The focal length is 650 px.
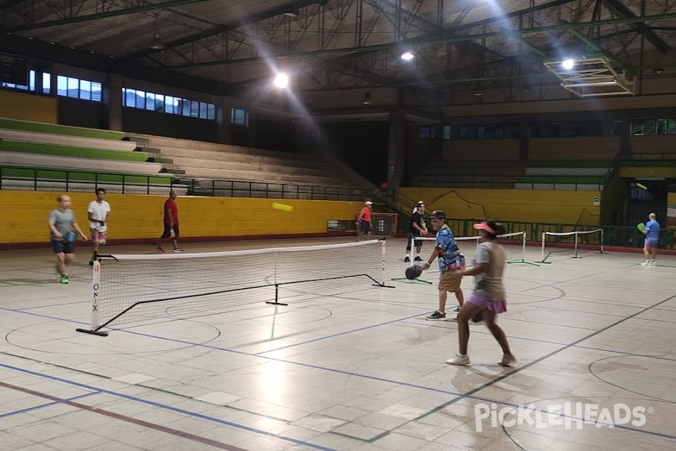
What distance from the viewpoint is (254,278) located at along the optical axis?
17000mm

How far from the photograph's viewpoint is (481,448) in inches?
215

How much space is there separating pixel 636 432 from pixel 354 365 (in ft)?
11.1

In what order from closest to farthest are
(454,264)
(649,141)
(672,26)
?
1. (454,264)
2. (672,26)
3. (649,141)

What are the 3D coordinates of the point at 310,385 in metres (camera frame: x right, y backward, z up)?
(-0.31, -7.24, -1.79)

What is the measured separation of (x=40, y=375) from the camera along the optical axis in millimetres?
7238

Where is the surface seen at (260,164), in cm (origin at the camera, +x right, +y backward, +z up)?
(-504, -4206, 394)

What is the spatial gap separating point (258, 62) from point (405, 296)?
27272 mm

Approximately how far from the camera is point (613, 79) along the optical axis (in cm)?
2792

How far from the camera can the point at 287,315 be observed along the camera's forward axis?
454 inches

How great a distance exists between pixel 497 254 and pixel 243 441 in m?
4.05

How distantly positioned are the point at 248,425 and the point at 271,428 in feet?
0.75

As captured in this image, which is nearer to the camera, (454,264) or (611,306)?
(454,264)

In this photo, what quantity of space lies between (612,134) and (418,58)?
54.4 feet

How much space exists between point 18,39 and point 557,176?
110ft

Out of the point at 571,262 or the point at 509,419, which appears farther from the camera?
the point at 571,262

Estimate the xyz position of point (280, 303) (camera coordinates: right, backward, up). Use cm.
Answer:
(-115, -1286, -154)

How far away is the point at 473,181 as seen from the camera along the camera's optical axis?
156 ft

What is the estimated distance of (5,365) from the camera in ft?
24.9

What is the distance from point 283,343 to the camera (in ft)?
30.7

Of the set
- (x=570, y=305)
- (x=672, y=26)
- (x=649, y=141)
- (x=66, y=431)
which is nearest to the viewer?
(x=66, y=431)

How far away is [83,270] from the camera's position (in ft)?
57.8

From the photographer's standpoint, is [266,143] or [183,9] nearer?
[183,9]
